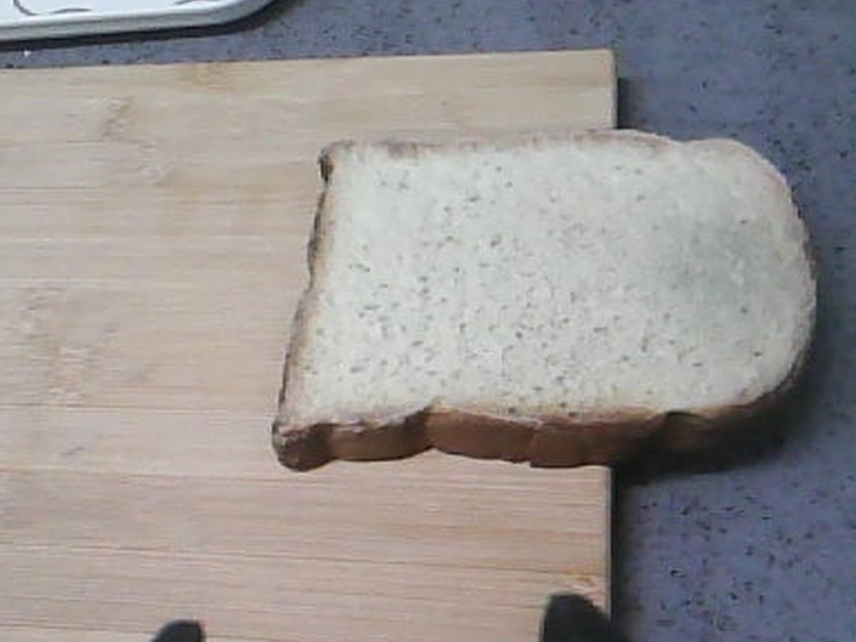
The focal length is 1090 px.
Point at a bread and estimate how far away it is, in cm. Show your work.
Location: (580, 295)
Edges: (299, 303), (814, 294)
Span in the image = √((814 - 299)² + (303 - 294)²) = 515 px
Physical span ≈ 13.4 cm
Depth = focal length · physical span / span in the image = 1090 · 13.4 / 515 = 28.4 cm
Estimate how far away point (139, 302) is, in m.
0.336
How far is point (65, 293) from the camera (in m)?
0.343
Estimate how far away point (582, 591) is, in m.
0.260
